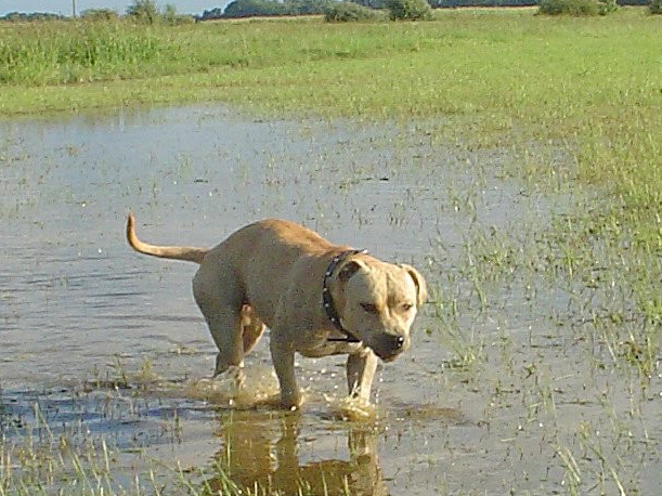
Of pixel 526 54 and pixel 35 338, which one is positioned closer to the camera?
pixel 35 338

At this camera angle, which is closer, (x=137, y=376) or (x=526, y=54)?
(x=137, y=376)

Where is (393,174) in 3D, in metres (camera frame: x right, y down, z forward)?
(0.67, -0.77, 14.84)

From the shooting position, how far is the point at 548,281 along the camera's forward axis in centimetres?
910

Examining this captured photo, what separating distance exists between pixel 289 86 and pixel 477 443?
23.1 metres

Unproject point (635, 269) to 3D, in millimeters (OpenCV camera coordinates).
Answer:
(1965, 136, 9046)

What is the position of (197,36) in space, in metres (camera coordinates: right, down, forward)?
(-3.70, -5.88, 38.90)

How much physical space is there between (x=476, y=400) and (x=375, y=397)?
58 centimetres

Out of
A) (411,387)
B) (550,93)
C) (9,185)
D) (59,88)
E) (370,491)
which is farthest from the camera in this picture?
(59,88)

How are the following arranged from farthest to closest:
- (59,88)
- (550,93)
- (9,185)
(59,88)
(550,93)
(9,185)

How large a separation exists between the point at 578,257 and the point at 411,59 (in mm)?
27318

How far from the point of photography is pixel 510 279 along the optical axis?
9211mm

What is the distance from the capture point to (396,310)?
6109mm

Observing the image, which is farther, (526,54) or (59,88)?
(526,54)

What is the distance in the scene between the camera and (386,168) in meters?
15.4

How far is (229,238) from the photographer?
7559 mm

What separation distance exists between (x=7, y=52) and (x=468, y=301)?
77.6ft

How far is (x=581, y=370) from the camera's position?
7.12 m

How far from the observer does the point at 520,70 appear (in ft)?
97.1

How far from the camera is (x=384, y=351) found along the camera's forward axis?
6.03m

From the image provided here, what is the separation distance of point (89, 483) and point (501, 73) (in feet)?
80.1

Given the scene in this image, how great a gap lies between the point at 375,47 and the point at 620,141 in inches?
997

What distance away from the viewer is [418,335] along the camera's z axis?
26.9 feet
